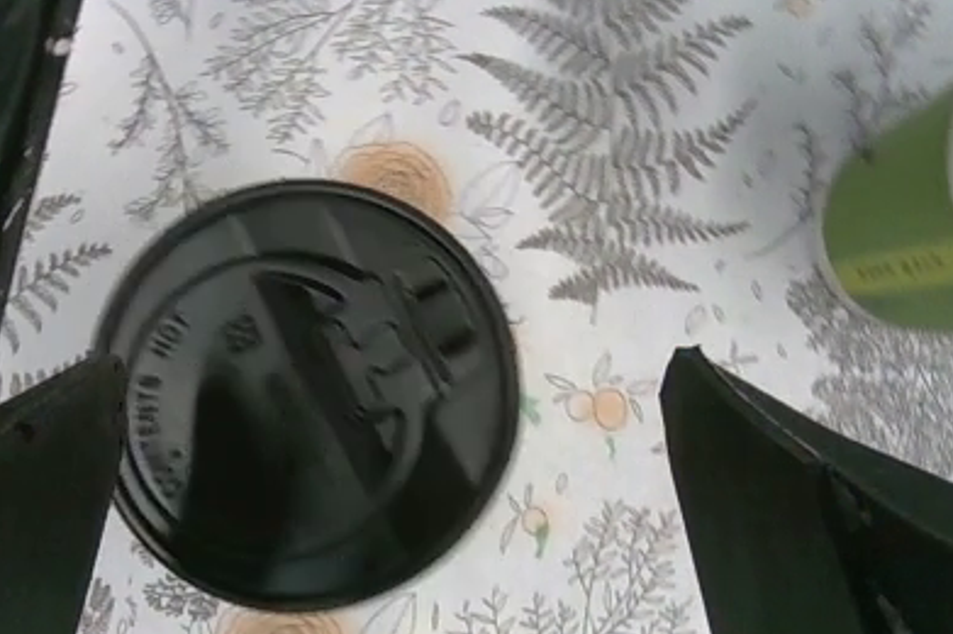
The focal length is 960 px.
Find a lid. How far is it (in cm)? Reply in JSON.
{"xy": [313, 342], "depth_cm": 19.2}
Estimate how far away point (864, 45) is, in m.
0.333
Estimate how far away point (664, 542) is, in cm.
30.4
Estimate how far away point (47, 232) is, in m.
0.309
